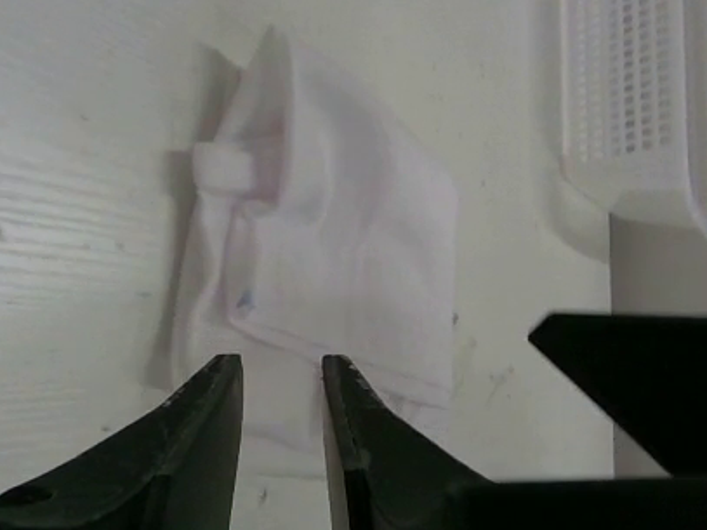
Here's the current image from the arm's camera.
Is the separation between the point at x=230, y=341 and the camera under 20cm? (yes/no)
No.
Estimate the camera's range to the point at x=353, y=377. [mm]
It's about 125mm away.
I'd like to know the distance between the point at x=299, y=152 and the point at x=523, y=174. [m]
They're about 0.327m apart.
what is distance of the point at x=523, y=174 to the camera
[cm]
It's roughly 56.0cm from the lens.
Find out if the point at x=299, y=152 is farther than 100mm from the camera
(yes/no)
Yes.
